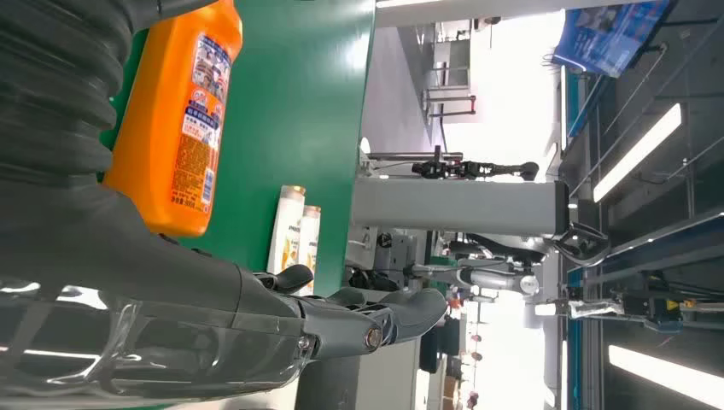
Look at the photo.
The camera sees the point at column 516, row 266 at a depth of 6 ft.
